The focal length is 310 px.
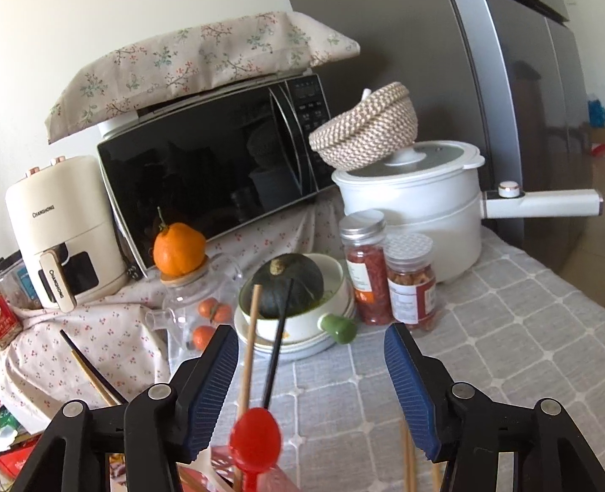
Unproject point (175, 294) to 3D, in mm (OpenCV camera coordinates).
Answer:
(-191, 72, 441)

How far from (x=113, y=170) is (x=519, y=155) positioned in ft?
2.333

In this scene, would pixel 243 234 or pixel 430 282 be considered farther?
pixel 243 234

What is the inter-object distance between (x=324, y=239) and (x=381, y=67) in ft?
1.422

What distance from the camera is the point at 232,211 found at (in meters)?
0.584

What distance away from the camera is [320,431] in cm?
28.5

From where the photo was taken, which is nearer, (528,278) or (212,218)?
(528,278)

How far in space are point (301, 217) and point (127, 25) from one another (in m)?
0.741

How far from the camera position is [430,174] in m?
0.358

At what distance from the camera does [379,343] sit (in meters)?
0.378

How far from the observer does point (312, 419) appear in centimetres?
30.3

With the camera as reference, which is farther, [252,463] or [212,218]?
[212,218]

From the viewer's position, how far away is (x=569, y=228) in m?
0.715

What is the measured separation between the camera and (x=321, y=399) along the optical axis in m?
0.324

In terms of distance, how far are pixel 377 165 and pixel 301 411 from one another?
0.358 meters

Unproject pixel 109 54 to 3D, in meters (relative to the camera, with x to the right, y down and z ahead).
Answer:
(-0.329, -0.321, 0.385)

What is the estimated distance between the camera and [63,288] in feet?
1.444

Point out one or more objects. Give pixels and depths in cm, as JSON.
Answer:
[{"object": "white pot", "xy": [411, 210], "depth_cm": 38.5}, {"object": "red spoon", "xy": [255, 433], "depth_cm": 13.0}]
